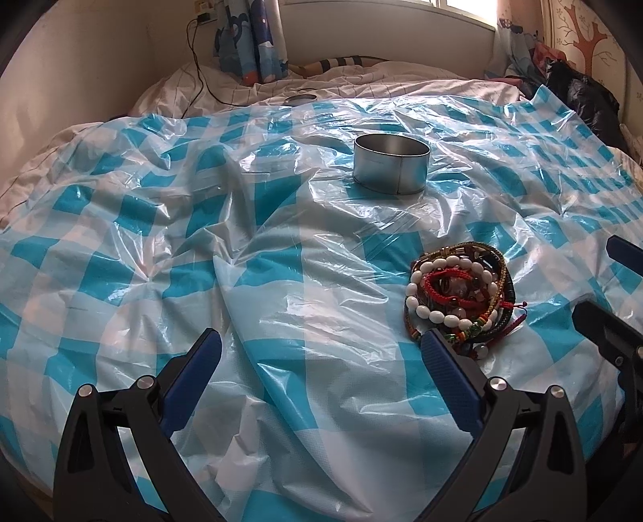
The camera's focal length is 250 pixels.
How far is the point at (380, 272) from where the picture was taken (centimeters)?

19.8

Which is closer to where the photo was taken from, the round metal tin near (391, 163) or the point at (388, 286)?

point at (388, 286)

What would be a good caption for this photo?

A robot gripper reaches toward a pile of beaded bracelets and a round metal container on a checked plastic sheet.

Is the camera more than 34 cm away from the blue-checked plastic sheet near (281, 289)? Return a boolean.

false

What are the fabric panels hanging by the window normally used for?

Curtains are normally used to cover a window for privacy and to block light.

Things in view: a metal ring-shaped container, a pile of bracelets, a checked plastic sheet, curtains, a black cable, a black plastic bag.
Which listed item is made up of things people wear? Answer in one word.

Bracelets

